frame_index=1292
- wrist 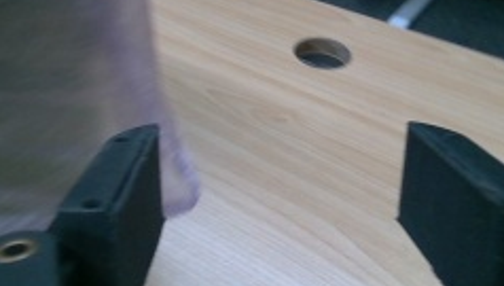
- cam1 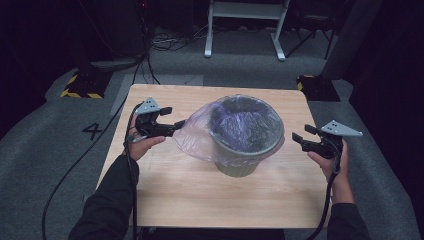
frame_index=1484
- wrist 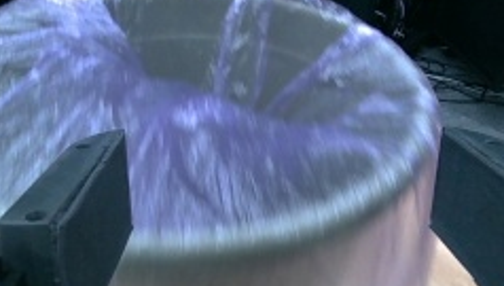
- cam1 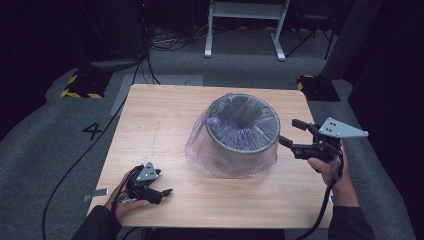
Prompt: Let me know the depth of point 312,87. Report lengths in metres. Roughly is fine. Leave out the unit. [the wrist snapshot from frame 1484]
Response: 0.27

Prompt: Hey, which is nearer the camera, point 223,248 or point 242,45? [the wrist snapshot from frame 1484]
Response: point 223,248

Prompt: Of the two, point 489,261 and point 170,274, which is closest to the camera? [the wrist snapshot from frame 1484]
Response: point 489,261

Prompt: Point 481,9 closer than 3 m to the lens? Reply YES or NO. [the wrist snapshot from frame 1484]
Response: YES

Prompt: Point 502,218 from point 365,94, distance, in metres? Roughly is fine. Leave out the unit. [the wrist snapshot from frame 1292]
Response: 0.29

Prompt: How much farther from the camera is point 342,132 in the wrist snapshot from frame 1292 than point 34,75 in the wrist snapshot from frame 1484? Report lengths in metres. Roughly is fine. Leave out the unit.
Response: 0.13

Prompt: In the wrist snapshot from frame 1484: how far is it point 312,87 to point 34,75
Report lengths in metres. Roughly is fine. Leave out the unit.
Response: 0.15

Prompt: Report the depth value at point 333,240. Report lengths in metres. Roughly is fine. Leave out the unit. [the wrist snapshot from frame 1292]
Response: 0.26

